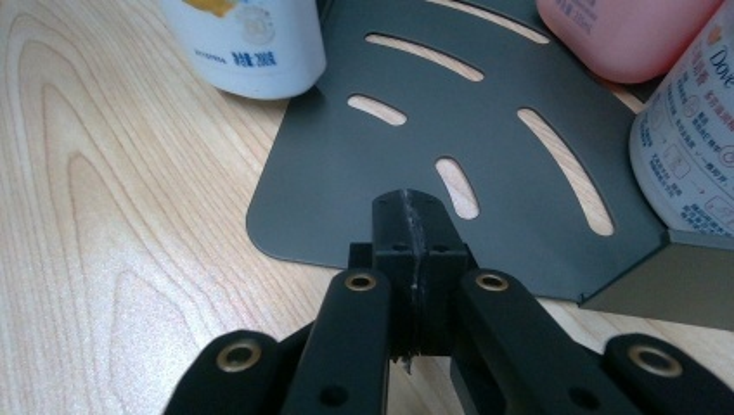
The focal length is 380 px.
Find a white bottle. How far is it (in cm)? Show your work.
Location: (251, 44)
Edge pixels: (184, 50), (324, 50)
Size in pixels = 324 − 184 = 140 px
Physical size ≈ 4.6 cm
Depth = focal length × physical size / size in pixels = 380 × 4.6 / 140 = 12.5 cm
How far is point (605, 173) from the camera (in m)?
0.126
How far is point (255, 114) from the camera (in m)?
0.148
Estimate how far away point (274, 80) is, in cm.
12.6
